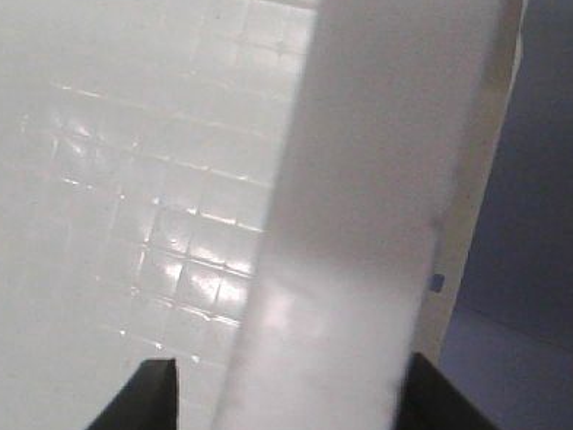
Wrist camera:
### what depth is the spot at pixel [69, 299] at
Roughly 31.0 centimeters.

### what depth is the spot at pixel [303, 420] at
Roughly 7.8 centimeters.

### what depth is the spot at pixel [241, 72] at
Roughly 30.0 centimeters.

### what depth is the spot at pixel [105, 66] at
Roughly 30.7 centimeters.

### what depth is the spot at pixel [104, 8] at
Roughly 31.1 centimeters.

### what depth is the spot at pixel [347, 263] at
Roughly 7.7 centimeters.

